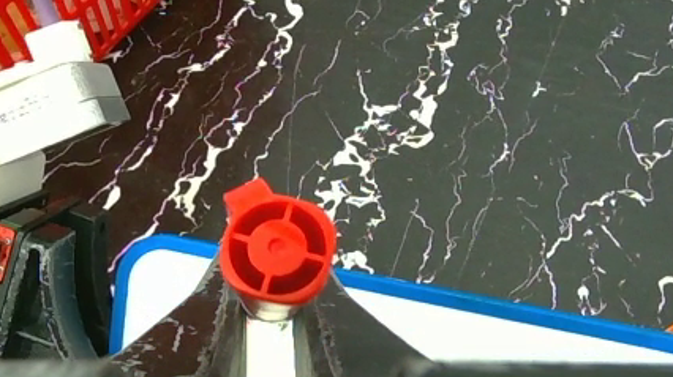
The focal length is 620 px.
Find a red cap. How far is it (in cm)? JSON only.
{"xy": [278, 243], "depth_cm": 9.0}
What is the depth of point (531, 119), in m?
0.44
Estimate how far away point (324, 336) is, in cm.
8.8
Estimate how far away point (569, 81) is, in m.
0.45
